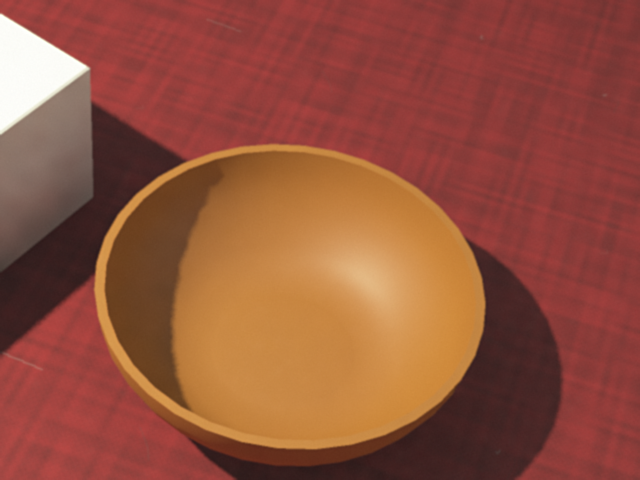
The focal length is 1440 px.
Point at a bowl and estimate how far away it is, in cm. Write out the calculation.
Pixel: (288, 303)
Opposite edges: (95, 289), (483, 321)
Apparent size = √((483 − 95)² + (321 − 289)²) = 389 px
Real size ≈ 12.3 cm
Distance from the camera = focal length × real size / apparent size = 1440 × 12.3 / 389 = 45.5 cm
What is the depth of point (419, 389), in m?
0.47
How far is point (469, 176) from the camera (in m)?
0.56
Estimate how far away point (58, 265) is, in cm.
50.7
